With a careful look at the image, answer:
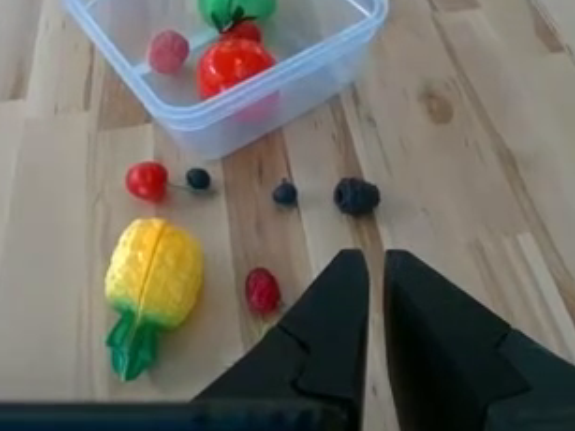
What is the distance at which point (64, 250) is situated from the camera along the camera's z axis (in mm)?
372

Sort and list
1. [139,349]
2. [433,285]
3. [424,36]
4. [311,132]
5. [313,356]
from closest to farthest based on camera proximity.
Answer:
[313,356] < [433,285] < [139,349] < [311,132] < [424,36]

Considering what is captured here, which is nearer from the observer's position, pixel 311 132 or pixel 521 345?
pixel 521 345

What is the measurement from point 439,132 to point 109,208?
22.1 centimetres

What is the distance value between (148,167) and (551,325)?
9.89 inches

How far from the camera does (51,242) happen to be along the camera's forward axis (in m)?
0.377

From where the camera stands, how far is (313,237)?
365 mm

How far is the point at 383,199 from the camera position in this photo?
376mm

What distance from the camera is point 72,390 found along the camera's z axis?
32.4cm

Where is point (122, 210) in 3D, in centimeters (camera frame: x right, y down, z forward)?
(-10.2, -0.3, 38.6)

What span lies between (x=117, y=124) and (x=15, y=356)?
6.60 inches

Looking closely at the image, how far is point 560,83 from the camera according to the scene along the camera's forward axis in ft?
1.383

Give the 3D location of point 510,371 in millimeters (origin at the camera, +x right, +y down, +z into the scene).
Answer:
(23, 16, 63)

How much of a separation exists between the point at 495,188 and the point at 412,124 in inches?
2.85

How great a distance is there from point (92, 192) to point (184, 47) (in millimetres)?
130

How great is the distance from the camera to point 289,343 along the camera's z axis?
7.1 cm

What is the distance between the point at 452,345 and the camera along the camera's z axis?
7.0cm

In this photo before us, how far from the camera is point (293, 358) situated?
0.221 ft

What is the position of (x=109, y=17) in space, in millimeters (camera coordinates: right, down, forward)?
(-124, -139, 425)

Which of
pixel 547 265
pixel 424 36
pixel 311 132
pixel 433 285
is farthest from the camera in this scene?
pixel 424 36

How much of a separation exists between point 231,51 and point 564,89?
0.781 ft

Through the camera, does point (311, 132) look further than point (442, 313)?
Yes

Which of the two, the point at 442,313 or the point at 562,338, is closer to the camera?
the point at 442,313
